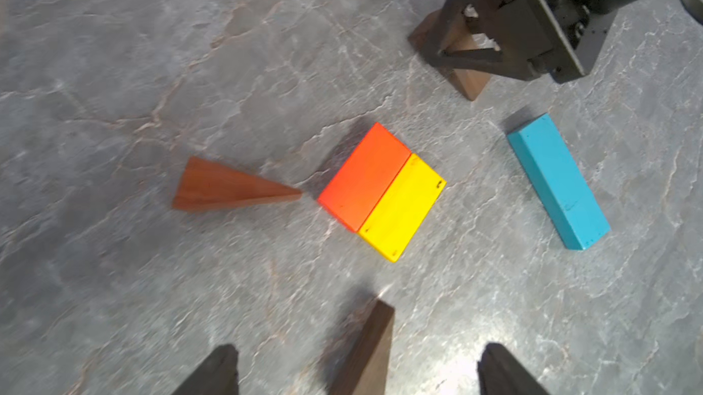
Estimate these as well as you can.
The yellow brick @ column 390, row 226, left of the hand or right of it? Right.
